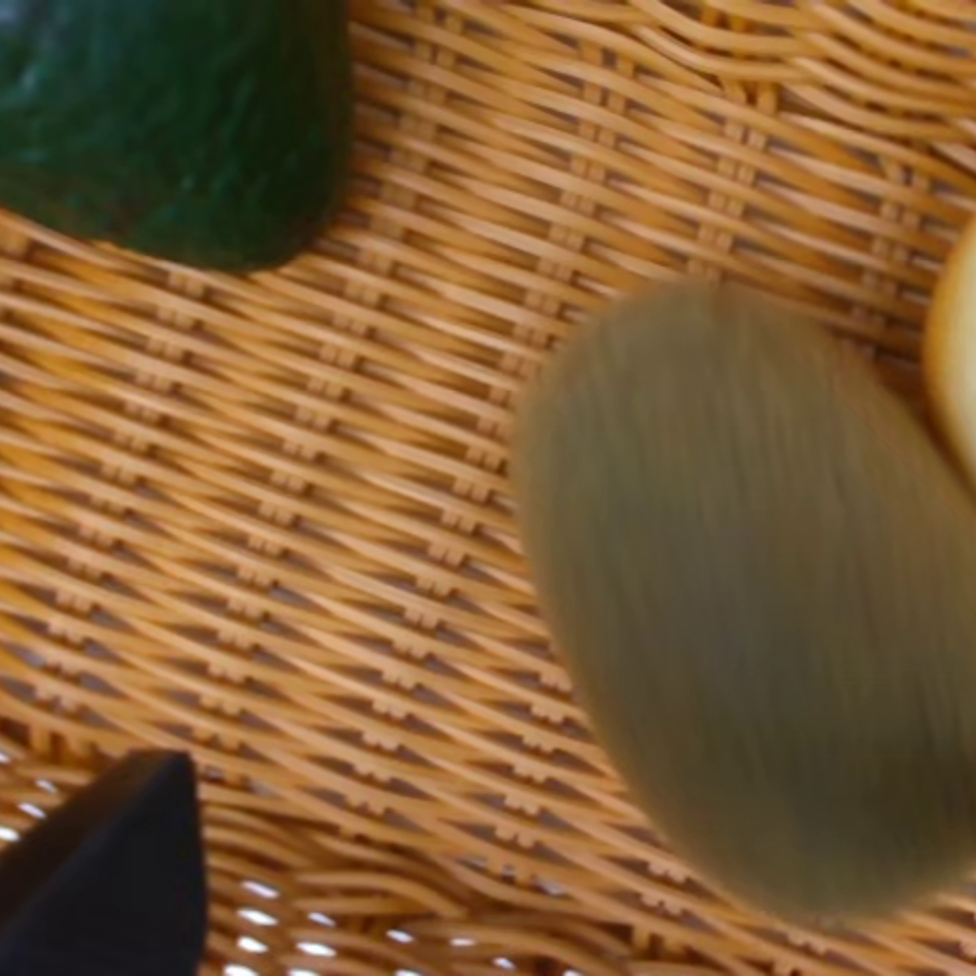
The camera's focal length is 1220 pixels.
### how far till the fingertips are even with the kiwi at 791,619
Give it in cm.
1.7

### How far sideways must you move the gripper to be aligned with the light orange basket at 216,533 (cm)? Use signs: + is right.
-5.7

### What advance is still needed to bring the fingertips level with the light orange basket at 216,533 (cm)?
7.1

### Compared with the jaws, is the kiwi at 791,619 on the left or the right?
right

